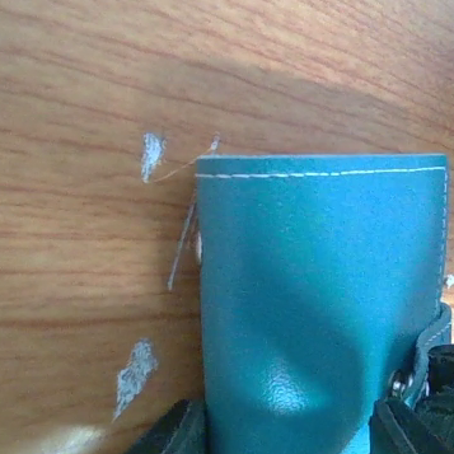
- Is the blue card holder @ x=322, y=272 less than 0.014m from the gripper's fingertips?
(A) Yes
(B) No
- B
